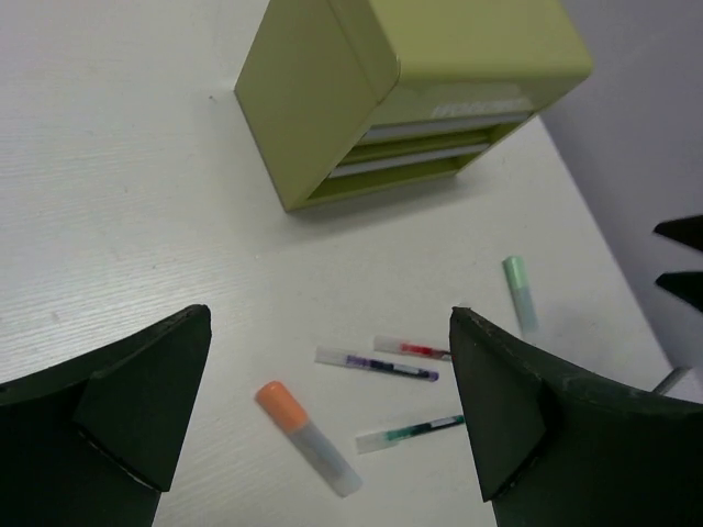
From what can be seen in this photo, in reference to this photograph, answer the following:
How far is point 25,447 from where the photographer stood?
6.5cm

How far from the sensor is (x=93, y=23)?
405mm

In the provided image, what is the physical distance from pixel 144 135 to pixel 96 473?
375 mm

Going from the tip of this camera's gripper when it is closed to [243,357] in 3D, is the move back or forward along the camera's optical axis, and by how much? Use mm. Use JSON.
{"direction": "forward", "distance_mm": 221}

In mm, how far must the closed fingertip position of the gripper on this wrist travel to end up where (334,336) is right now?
275

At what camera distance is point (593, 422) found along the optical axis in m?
0.062

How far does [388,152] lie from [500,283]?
25.2 cm

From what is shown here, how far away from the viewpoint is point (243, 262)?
399mm

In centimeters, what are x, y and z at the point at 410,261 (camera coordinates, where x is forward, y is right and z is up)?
(50.0, 7.8, 0.7)

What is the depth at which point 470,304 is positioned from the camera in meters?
0.523

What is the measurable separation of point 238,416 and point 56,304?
162 millimetres

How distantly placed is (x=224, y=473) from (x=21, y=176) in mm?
281

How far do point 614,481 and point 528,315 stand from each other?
533 mm

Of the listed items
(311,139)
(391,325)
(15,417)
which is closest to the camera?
(15,417)

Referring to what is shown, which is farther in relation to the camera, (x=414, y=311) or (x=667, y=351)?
(x=667, y=351)

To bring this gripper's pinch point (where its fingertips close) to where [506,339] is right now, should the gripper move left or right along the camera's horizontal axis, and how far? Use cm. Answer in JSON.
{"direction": "right", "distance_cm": 4.7}

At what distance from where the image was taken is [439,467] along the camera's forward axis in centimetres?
42.7

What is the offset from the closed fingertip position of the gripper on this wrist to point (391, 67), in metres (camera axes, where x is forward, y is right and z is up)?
(0.127, 0.037, 0.146)

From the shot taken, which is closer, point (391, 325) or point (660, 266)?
point (391, 325)

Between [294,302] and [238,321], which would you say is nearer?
[238,321]

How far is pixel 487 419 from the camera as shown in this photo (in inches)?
4.33

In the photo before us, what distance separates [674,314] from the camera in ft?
2.348

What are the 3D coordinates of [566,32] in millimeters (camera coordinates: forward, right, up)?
(420, 220, 232)

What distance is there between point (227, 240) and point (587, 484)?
368 millimetres

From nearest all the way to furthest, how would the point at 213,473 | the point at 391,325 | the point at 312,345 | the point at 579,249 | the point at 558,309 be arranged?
the point at 213,473, the point at 312,345, the point at 391,325, the point at 558,309, the point at 579,249

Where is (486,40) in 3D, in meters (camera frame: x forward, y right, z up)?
(0.337, 0.113, 0.180)

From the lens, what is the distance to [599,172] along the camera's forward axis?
75.9 centimetres
